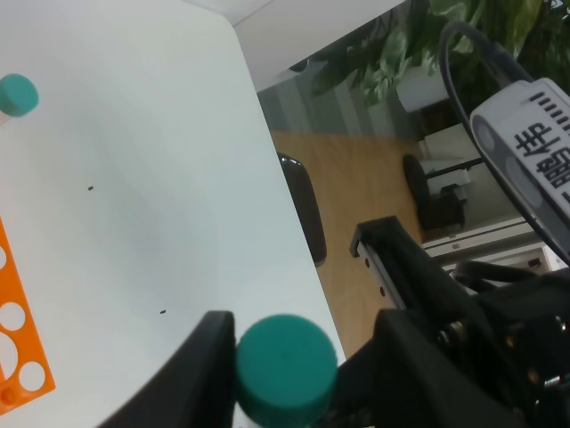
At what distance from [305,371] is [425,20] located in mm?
1577

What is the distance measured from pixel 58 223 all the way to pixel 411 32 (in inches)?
55.51

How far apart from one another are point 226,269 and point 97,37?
0.701ft

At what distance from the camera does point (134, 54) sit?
45.5 centimetres

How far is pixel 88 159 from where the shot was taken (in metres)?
0.381

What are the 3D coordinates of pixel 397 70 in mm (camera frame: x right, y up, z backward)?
(333, 453, -1679)

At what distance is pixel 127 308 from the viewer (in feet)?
1.221

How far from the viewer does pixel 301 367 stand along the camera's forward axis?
0.336 ft

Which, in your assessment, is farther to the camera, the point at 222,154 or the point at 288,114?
the point at 288,114

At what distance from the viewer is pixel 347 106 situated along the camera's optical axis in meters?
3.057

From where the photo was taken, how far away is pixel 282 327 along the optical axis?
0.108 metres

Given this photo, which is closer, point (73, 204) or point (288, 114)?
point (73, 204)

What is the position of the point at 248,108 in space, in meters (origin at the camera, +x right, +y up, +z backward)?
(-0.046, 0.119, -0.588)

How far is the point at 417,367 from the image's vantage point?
0.093 meters

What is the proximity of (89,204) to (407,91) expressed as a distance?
4059 mm

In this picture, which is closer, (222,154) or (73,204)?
(73,204)

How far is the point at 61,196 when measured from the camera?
13.95 inches

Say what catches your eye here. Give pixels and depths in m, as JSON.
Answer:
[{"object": "teal cap", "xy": [285, 370], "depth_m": 0.102}]
